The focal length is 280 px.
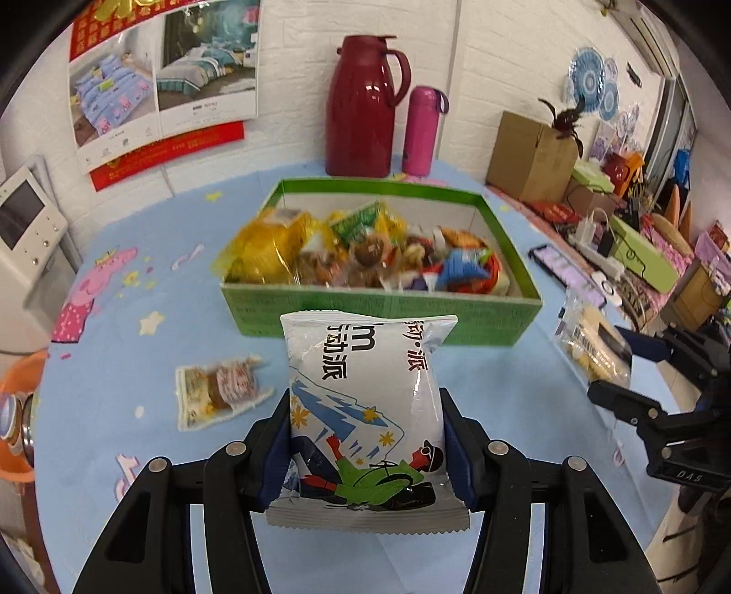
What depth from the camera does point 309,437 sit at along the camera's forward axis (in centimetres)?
8.9

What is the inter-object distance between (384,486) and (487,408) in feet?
0.580

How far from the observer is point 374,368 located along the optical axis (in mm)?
96

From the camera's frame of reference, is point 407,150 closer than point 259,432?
No

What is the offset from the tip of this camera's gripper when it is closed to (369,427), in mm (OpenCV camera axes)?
(1, 0, -42)

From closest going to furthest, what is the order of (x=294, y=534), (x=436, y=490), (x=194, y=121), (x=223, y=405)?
(x=436, y=490), (x=294, y=534), (x=223, y=405), (x=194, y=121)

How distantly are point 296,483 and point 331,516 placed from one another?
1.9 cm

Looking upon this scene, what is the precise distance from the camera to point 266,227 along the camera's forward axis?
0.700ft

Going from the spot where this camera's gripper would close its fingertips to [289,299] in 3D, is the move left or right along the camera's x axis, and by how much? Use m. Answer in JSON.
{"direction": "left", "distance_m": 0.061}

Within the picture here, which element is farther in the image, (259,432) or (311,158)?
(311,158)

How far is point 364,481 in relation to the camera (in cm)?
8.4

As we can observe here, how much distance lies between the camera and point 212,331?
261 mm

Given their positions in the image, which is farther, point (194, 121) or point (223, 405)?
point (194, 121)

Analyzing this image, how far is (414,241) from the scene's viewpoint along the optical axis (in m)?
0.272

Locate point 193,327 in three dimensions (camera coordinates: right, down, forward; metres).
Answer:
(-0.187, 0.006, 0.263)

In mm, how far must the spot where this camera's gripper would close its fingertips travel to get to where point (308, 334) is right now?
44

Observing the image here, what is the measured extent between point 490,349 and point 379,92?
0.459 metres

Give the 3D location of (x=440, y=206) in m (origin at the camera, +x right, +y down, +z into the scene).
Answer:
(0.104, -0.162, 0.364)

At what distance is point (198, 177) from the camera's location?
467mm

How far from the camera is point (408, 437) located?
0.087 metres

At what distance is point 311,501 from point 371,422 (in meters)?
0.041

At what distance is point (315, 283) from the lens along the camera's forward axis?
23.3cm

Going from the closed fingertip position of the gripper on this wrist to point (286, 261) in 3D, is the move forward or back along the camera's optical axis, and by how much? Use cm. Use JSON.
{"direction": "forward", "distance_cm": 9.4}

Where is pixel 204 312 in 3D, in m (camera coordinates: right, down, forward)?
(-0.181, -0.010, 0.276)

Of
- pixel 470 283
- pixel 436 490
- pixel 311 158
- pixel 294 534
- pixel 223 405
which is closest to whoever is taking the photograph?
pixel 436 490

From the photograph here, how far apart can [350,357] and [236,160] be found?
587 mm

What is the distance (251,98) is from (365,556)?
2.186ft
